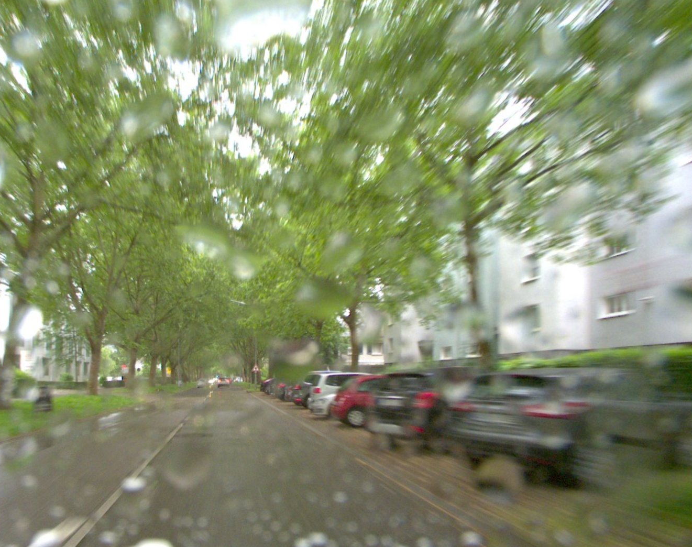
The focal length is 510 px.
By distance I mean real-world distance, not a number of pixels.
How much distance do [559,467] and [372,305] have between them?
3413cm

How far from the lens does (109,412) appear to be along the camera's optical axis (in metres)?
21.3

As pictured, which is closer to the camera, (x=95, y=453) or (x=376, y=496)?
(x=376, y=496)

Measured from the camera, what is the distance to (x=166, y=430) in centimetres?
1429

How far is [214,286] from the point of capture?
169 feet

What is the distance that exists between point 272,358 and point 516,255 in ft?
150

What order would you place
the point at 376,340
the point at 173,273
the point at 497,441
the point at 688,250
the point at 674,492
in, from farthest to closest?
the point at 376,340, the point at 173,273, the point at 688,250, the point at 497,441, the point at 674,492

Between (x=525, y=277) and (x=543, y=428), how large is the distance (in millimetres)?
25729

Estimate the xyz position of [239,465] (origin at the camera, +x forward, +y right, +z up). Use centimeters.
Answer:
(835, -184, -326)

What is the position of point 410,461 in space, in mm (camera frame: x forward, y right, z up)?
(8974, 1095, -3245)

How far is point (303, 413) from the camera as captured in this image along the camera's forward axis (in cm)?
2079

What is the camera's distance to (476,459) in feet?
22.8

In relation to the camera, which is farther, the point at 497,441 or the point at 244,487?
the point at 497,441

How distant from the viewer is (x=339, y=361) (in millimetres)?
63223

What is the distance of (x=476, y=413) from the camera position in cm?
755

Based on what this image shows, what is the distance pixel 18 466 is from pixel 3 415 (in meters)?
10.7

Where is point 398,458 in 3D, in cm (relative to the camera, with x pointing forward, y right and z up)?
(938, 93, -333)

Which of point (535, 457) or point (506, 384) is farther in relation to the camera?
point (506, 384)

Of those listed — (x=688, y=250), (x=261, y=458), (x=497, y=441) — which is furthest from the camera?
(x=688, y=250)

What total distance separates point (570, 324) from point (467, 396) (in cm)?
2274

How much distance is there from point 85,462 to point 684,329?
23.4 m

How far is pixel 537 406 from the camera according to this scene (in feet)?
23.2

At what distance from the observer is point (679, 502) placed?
561 centimetres
